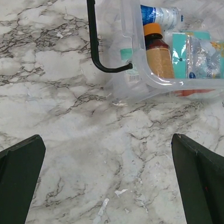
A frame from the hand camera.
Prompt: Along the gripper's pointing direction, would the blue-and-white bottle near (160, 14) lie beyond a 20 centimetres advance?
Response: Yep

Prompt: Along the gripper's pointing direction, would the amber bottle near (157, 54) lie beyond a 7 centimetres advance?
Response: Yep

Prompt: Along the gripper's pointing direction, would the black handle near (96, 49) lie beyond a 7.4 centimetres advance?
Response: Yep

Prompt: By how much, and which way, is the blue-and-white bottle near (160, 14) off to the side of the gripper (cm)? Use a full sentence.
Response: With respect to the gripper tips, the lateral displacement of the blue-and-white bottle near (160, 14) is 7.0 centimetres to the right.

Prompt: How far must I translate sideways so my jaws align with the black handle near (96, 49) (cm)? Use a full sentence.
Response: The lateral move that lines the hand up with the black handle near (96, 49) is 1.5 centimetres to the left.

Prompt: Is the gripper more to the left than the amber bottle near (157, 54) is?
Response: Yep

